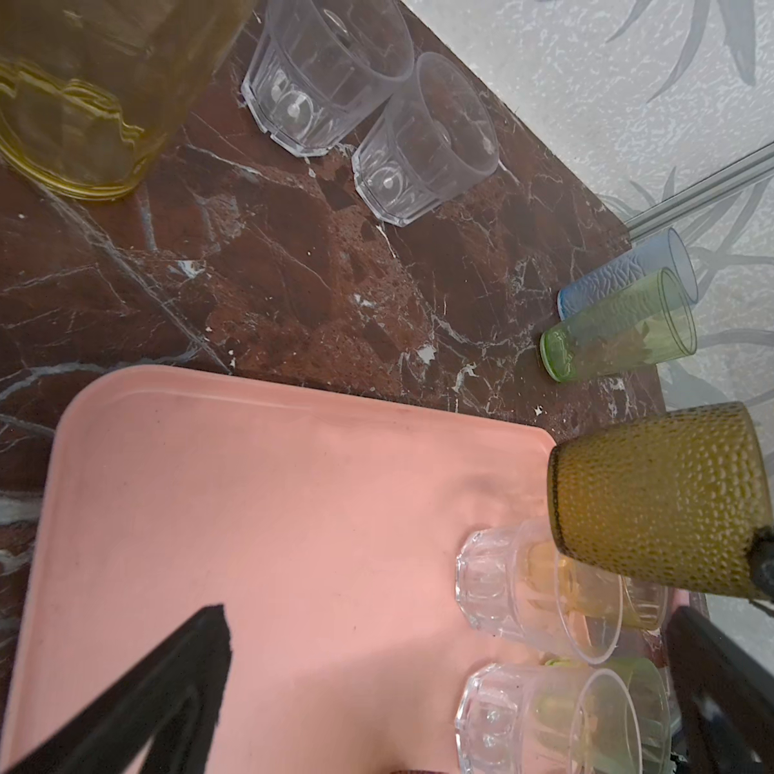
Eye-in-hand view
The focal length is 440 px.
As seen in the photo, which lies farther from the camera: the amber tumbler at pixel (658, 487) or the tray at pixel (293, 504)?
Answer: tray
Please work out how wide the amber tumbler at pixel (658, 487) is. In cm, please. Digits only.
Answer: 8.3
